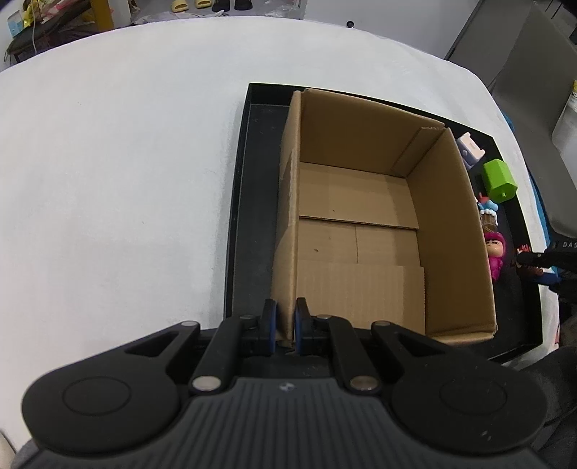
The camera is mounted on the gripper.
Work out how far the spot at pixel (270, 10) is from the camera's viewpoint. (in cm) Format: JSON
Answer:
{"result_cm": 100.8}
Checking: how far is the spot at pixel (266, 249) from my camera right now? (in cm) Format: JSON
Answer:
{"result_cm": 25.3}
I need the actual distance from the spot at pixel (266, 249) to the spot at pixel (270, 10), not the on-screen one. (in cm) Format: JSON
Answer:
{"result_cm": 141.6}
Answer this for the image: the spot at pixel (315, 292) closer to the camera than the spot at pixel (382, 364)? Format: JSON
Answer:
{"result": false}
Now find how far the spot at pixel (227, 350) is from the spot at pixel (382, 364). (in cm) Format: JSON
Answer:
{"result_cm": 5.0}
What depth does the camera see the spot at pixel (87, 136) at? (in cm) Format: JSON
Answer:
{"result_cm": 28.0}
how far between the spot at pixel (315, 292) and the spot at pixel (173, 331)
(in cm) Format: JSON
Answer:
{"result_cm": 15.2}
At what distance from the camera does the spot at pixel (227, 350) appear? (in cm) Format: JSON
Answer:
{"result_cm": 7.6}
